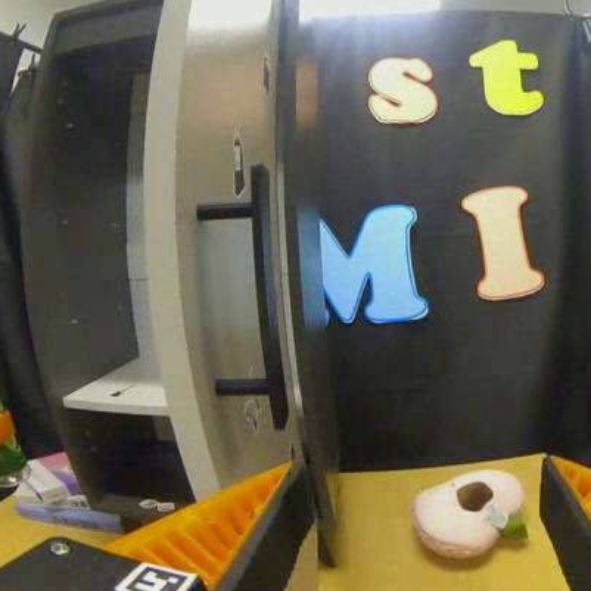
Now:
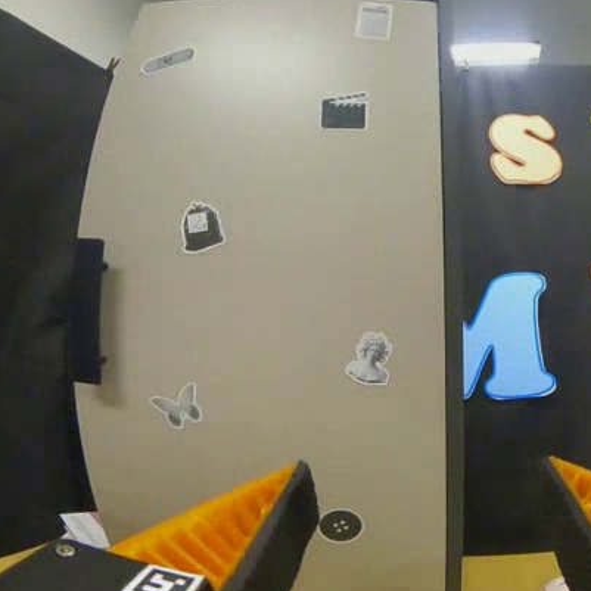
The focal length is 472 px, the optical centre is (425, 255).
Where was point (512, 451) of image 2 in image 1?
[390, 371]
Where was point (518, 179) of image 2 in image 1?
[394, 118]
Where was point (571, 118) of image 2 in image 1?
[449, 61]
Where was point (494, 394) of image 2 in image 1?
[373, 318]
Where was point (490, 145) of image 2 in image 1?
[369, 87]
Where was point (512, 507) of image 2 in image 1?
[389, 421]
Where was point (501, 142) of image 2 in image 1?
[380, 84]
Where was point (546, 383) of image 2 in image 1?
[418, 308]
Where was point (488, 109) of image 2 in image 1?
[370, 54]
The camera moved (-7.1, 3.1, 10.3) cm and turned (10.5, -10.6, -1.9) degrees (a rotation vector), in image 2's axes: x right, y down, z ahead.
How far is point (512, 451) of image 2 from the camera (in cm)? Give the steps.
Same point in image 1: (390, 371)
Lens distortion: too large to triangulate
Depth by eye: about 85.6 cm
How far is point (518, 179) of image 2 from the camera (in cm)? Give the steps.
Same point in image 1: (394, 118)
Lens distortion: too large to triangulate
Depth by eye: about 102.4 cm
